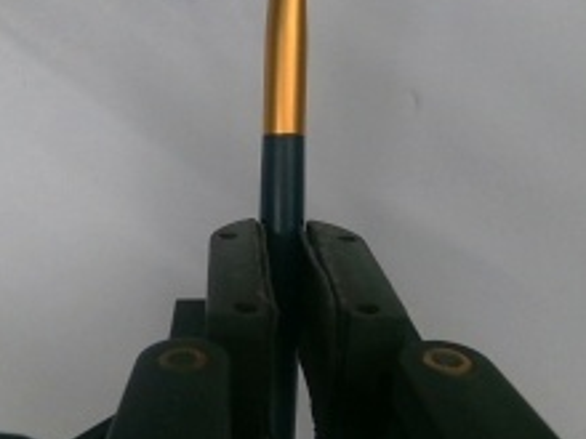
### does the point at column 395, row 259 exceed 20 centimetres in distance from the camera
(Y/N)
N

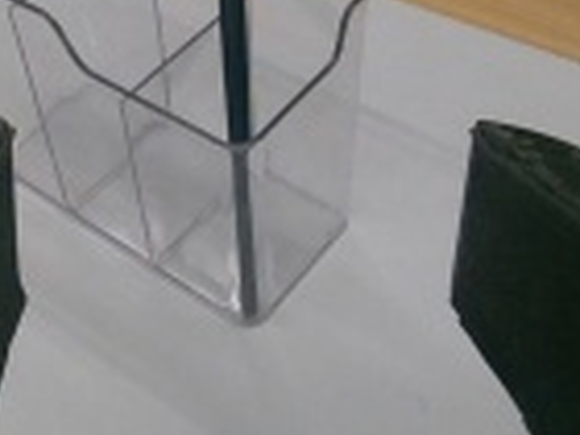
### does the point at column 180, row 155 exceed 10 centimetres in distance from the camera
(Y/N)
Y

